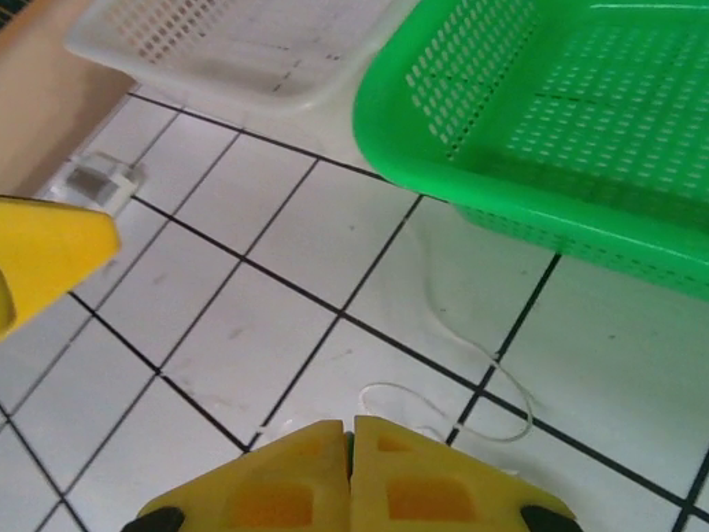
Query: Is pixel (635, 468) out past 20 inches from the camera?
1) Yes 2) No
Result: 2)
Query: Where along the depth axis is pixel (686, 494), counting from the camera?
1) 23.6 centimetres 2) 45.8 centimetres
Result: 1)
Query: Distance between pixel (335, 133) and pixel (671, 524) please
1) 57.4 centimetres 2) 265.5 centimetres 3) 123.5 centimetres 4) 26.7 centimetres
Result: 4)
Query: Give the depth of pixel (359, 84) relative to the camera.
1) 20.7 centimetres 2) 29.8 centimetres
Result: 2)
